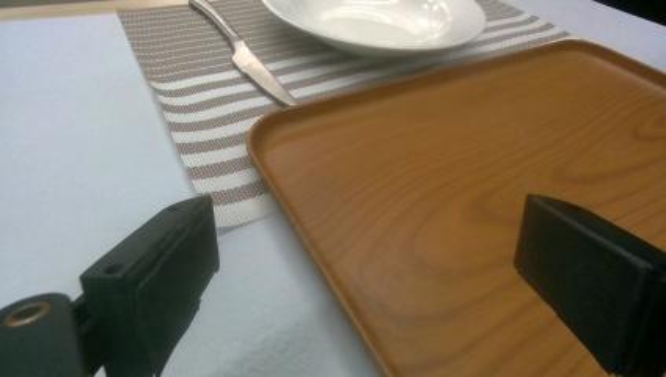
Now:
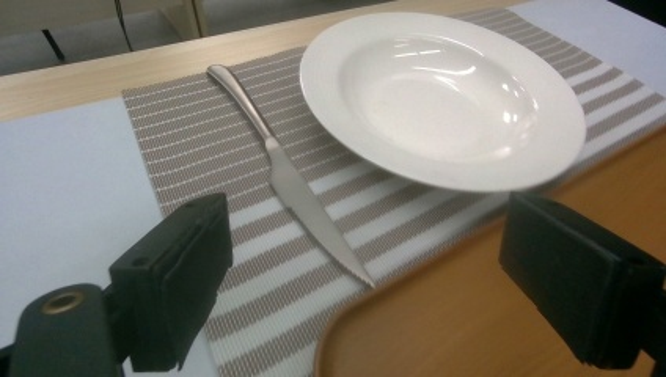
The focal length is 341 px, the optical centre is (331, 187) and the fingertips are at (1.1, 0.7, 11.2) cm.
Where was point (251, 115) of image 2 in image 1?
[222, 26]
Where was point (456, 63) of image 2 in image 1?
out of view
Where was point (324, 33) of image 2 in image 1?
out of view
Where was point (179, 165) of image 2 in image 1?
[160, 51]
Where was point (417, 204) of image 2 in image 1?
[352, 78]
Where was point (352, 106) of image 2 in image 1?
[303, 11]
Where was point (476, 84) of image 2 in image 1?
[405, 7]
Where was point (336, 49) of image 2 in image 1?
out of view
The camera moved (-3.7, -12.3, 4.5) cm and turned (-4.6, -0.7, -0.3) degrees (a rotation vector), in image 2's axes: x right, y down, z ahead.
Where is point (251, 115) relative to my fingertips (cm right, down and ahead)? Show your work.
Match in image 1: (222, 26)
Lens distortion: small
Without the rotation = (222, 26) rotated by (4.6, 0.7, 0.3) degrees = (223, -9)
Parallax in y = -9 - 115 = -124 px
Pixels from centre = -9 - 187 = -196 px
Depth = (focal length * move down - pixels from centre * move ahead) / parallax = (341 * (-12.3) - (-196) * 4.5) / (-124) = (-4194.3 - (-882)) / (-124) = -3312.3 / (-124) = 26.7 cm
Right of the camera = (x - centre x) * depth / focal length = (251 - 331) * 26.7 / 341 = -6.3 cm
Down from the camera = (y - centre y) * depth / focal length = (115 - 187) * 26.7 / 341 = -5.6 cm
Offset = (right, down, depth) - fingertips = (-6.3, -5.6, 26.7) - (1.1, 0.7, 11.2) = (-7.4, -6.3, 15.5) cm
If I closed now, would that point be between the fingertips? no
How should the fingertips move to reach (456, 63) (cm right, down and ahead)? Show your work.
Match in image 1: out of view, so can't triangulate
Estimated depth ~ 30.8 cm
Right of the camera = (x - centre x) * depth / focal length = (456 - 331) * 30.8 / 341 = 11.3 cm
Down from the camera = (y - centre y) * depth / focal length = (63 - 187) * 30.8 / 341 = -11.2 cm
Offset = (right, down, depth) - fingertips = (11.3, -11.2, 30.8) - (1.1, 0.7, 11.2) = (10.2, -11.9, 19.6) cm
If I closed now, would that point be between the fingertips? no
